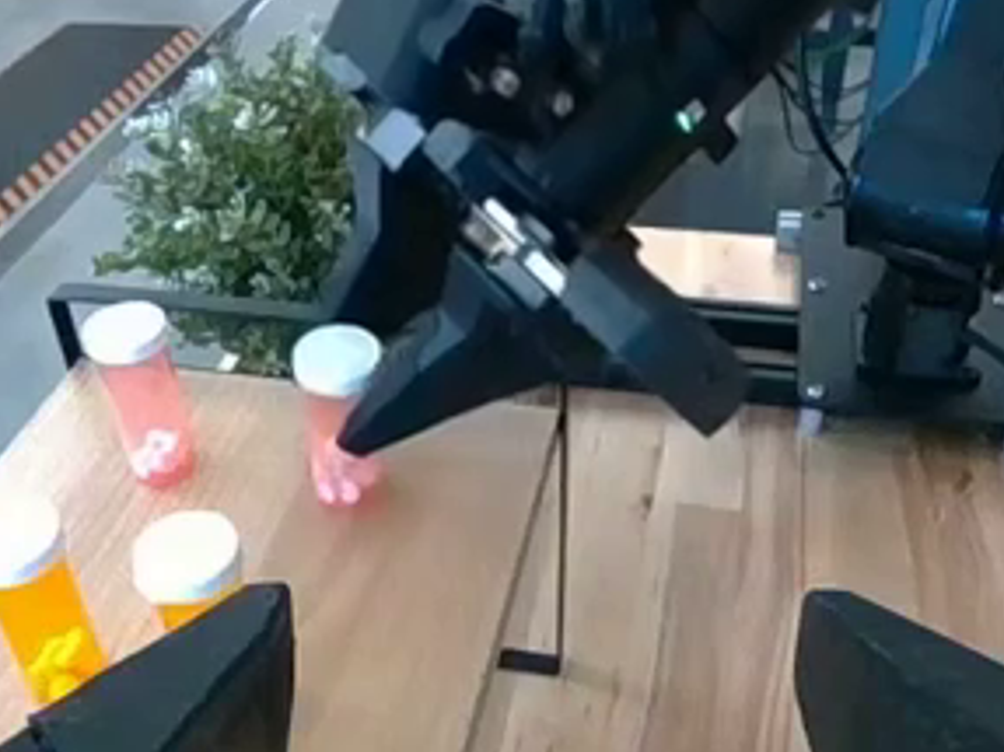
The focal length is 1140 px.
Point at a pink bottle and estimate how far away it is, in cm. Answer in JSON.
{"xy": [127, 330], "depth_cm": 36.9}
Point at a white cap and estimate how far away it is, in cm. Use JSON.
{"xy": [190, 543], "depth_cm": 29.1}
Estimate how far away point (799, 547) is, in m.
0.56
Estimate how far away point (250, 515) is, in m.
0.39
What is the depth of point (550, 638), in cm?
52.8
